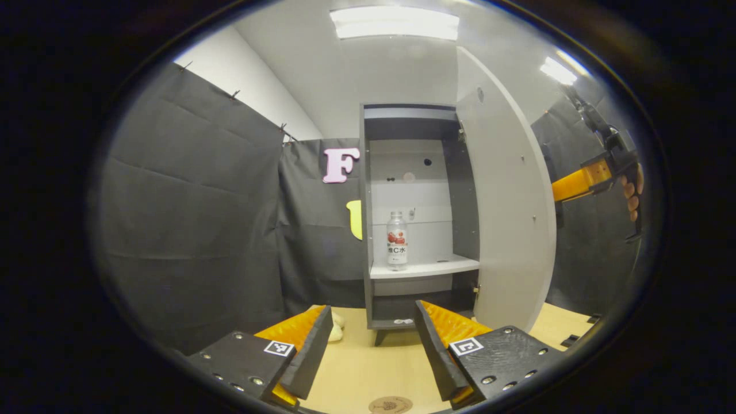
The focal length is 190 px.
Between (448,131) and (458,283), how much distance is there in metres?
0.747

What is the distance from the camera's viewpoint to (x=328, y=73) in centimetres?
168.9

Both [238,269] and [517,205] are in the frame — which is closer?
[517,205]

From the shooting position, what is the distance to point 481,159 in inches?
18.30

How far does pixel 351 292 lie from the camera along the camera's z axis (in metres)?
1.094

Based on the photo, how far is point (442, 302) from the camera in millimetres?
596

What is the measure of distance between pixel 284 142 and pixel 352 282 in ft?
4.710

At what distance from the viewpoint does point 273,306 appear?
919 mm

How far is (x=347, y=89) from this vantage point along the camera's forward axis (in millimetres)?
2052

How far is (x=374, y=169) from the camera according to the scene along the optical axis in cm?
85.0

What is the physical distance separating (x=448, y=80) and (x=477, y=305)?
2717 millimetres

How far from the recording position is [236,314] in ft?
2.027

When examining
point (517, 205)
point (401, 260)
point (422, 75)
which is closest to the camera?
point (517, 205)

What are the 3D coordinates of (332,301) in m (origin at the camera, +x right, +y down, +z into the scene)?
(-0.238, 0.710, 1.089)

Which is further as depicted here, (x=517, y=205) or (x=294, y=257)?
(x=294, y=257)

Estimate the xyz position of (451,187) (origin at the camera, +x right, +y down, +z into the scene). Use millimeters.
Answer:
(381, -111, 762)

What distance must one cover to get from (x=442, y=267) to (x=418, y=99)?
2700mm

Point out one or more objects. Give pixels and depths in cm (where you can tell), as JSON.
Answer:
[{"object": "bottle", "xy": [397, 240], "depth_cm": 55.2}, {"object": "white shelf", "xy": [437, 267], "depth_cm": 54.0}, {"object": "wooden table", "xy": [368, 368]}, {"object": "cabinet door", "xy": [506, 196], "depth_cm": 35.9}, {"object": "coaster", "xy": [390, 405]}]
